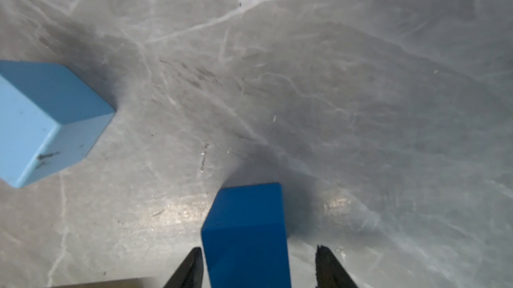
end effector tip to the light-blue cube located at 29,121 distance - 94 millimeters.
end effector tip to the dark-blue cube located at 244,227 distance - 26 millimeters.
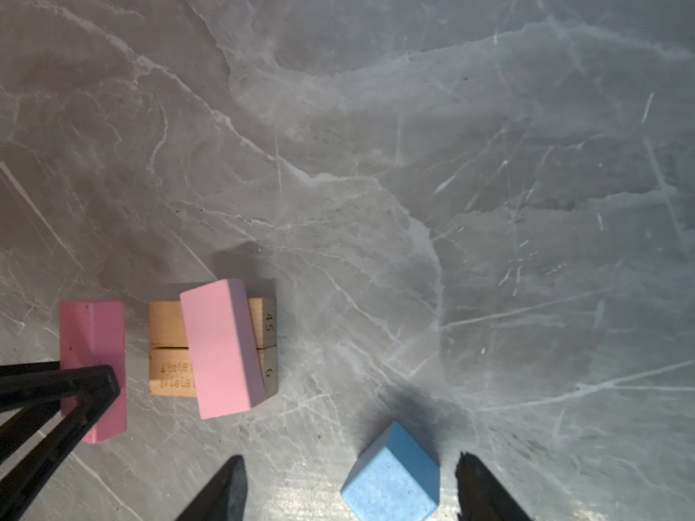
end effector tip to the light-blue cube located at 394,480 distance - 50 millimeters.
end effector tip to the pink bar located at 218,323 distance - 98 millimeters.
